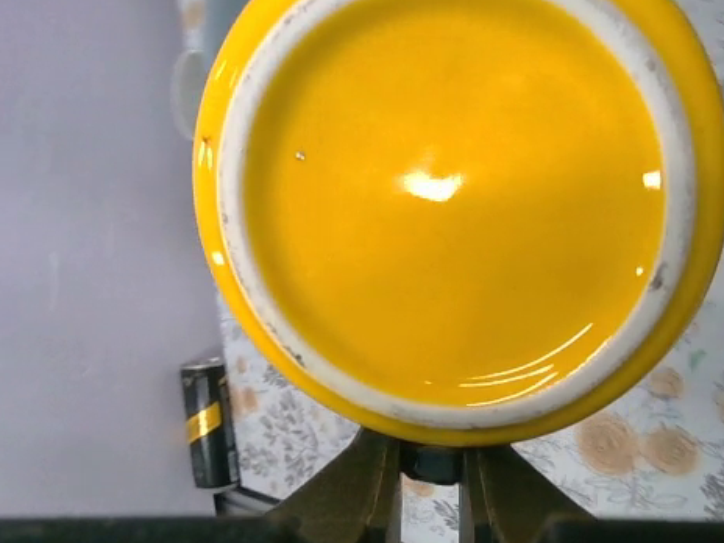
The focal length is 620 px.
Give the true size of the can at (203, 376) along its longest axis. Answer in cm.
Approx. 15.1 centimeters.
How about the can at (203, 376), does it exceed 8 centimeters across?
No.
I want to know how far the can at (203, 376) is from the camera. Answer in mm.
Approx. 681 millimeters.
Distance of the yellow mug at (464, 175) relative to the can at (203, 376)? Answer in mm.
Approx. 656 millimeters.
